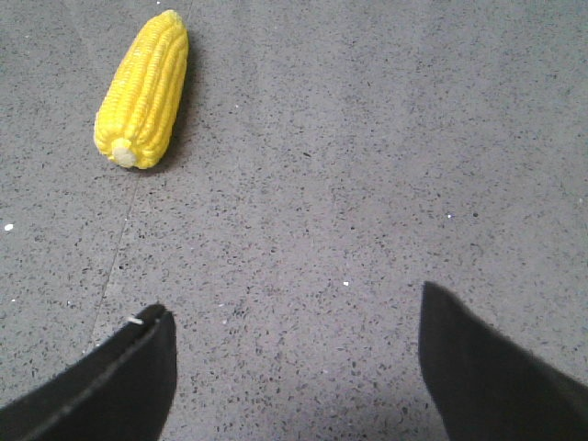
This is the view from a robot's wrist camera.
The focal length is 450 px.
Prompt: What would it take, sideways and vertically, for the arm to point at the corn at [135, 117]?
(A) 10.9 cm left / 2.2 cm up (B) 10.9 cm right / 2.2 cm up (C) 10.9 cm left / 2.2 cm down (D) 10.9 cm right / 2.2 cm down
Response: A

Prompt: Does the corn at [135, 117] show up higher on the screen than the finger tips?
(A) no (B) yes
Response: B

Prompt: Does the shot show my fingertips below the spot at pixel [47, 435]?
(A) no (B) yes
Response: A

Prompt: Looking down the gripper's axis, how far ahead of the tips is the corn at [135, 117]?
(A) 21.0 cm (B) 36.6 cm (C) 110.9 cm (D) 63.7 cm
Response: A

